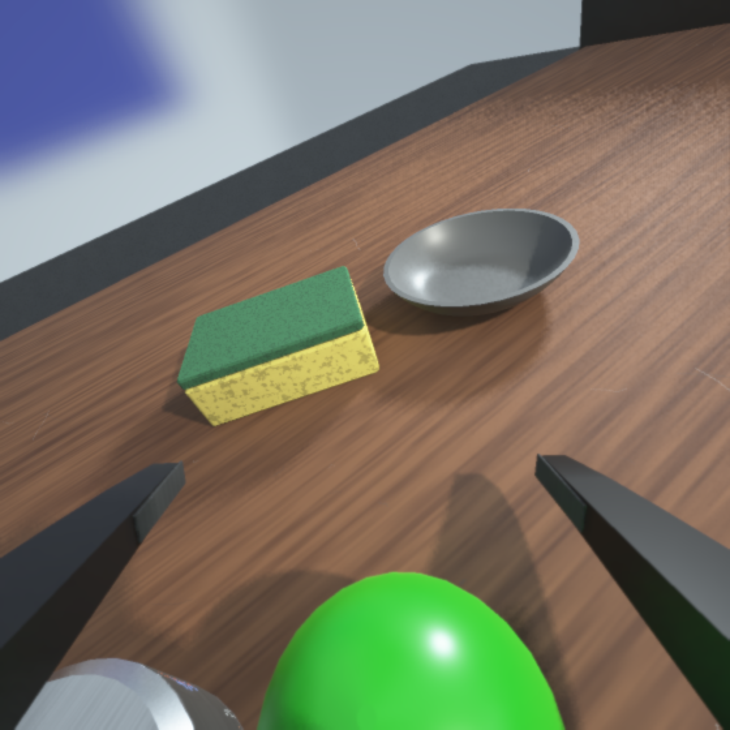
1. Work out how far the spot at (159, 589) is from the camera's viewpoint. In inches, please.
approx. 5.7 inches
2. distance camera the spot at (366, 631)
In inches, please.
approx. 2.6 inches
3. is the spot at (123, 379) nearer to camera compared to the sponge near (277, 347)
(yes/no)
no
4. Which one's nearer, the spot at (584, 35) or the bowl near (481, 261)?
the bowl near (481, 261)
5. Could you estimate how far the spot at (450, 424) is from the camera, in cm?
approx. 16.2 centimeters
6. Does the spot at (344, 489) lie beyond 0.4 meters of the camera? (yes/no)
no
